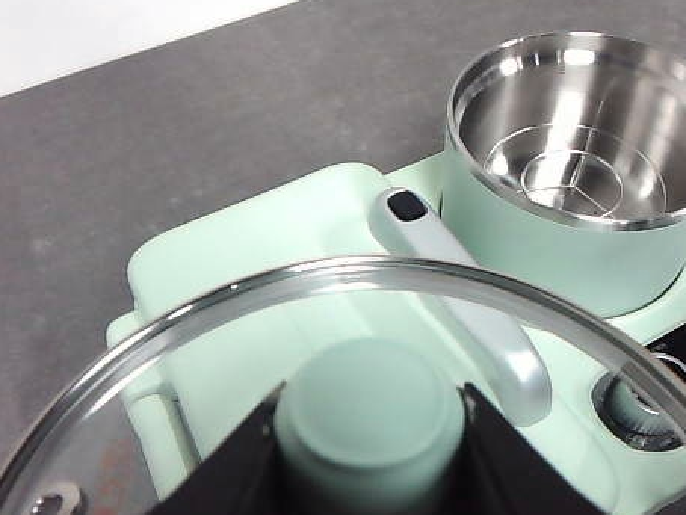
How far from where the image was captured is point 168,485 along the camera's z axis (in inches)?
12.95

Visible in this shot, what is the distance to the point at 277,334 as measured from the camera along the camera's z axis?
1.172 ft

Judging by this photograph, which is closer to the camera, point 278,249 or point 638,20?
point 278,249

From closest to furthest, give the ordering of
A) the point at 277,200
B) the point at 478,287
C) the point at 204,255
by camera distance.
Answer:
the point at 478,287
the point at 204,255
the point at 277,200

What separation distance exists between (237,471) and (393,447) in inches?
0.82

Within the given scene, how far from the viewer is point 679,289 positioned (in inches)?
15.73

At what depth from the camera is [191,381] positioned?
34.5cm

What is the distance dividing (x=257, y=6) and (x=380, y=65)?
15.7 centimetres

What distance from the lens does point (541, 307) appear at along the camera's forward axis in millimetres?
171

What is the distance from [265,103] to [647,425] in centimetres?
41.8

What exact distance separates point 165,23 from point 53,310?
32.2 centimetres

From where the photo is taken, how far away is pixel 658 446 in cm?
33.5

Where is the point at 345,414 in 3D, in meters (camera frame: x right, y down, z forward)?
(0.000, 0.022, 0.098)

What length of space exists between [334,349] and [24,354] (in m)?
0.413

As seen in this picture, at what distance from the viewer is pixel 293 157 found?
22.36 inches

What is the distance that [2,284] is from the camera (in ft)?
1.642

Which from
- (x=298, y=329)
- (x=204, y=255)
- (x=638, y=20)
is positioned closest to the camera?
(x=298, y=329)

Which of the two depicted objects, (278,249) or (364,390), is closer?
(364,390)

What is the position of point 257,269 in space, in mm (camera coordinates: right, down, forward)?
(-48, 7, 386)

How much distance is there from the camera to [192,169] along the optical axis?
565mm

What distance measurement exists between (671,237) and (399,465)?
11.63 inches

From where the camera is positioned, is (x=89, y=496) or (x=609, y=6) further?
(x=609, y=6)

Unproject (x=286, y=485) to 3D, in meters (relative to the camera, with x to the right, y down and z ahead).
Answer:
(-0.008, 0.034, 0.102)
